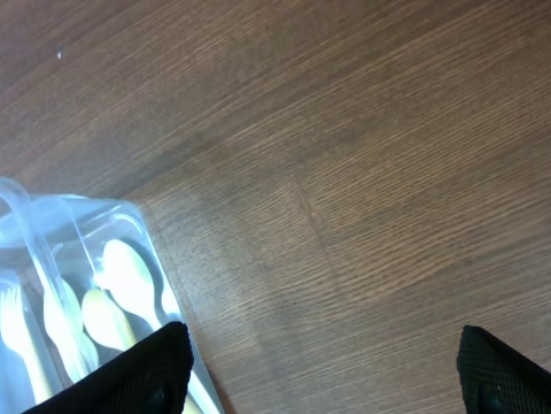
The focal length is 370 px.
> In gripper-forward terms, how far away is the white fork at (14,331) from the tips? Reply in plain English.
Only counting the approach direction, the white fork at (14,331) is forward of the fingertip plane by 16.8 cm.
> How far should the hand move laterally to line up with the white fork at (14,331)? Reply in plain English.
Laterally, the white fork at (14,331) lies away from the gripper tips by 26.5 cm to the left.
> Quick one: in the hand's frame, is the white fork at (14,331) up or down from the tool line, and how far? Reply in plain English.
The up/down move of the end effector in its own frame that lines it up with the white fork at (14,331) is 15.8 cm down.
